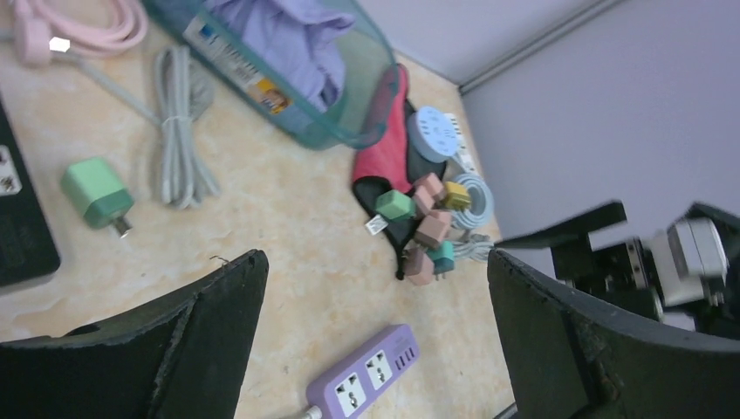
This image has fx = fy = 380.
Moving from the purple power strip to the green plug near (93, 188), does the horizontal pixel coordinate increase?
no
If the items were numbered upward starting from the bottom of the picture, which of the purple power strip or the green plug gets the smaller number?
the purple power strip
If y grows downward from the top of the photo, does the purple power strip have a bigger y than the green plug?
yes
If the green plug got shoved toward the purple power strip, would it move to the right from the camera's view?
yes
